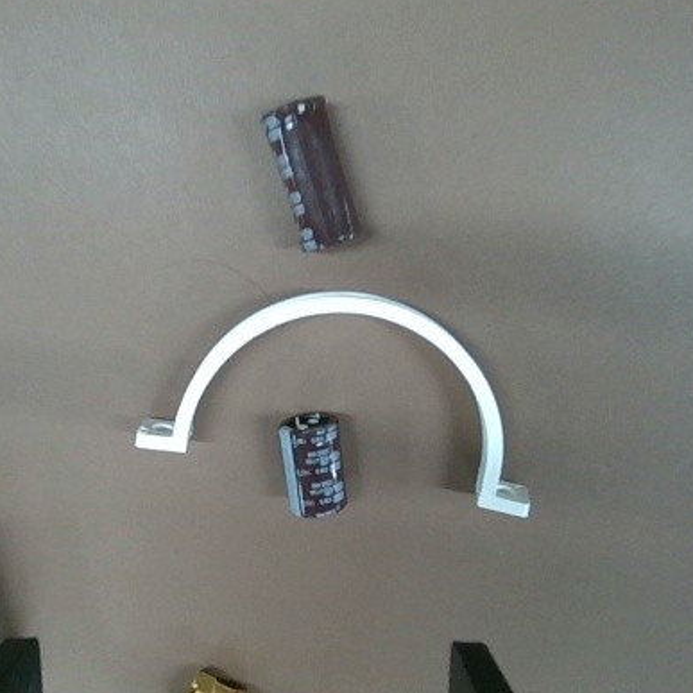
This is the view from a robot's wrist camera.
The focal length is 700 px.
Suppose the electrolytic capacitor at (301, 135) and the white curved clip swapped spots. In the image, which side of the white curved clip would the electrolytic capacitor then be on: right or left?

left

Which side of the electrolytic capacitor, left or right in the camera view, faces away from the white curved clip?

right

